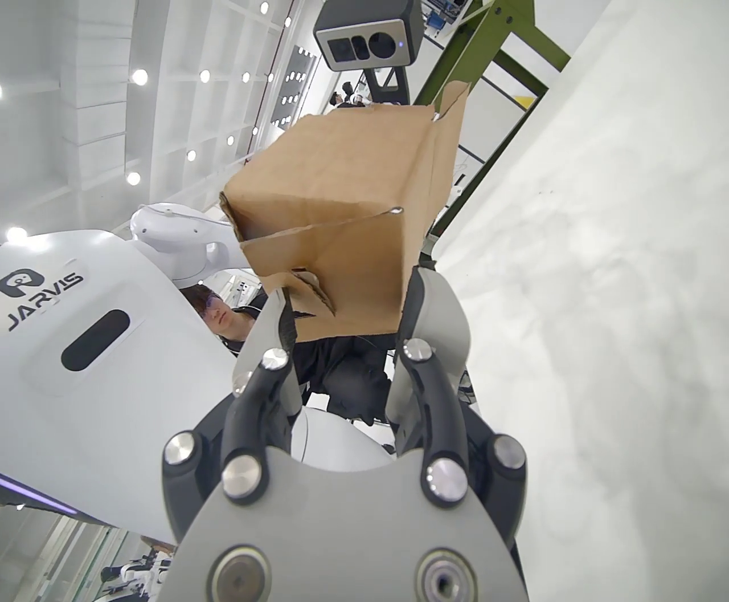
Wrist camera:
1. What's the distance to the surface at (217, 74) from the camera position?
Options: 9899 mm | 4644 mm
4644 mm
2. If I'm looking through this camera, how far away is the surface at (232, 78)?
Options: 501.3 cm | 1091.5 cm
501.3 cm
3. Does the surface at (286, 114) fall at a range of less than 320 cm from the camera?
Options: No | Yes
No
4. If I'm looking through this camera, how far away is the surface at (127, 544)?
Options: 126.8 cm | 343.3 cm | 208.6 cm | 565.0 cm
343.3 cm
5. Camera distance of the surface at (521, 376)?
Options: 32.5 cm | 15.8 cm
32.5 cm
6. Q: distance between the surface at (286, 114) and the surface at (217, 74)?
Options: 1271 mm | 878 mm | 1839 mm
1839 mm
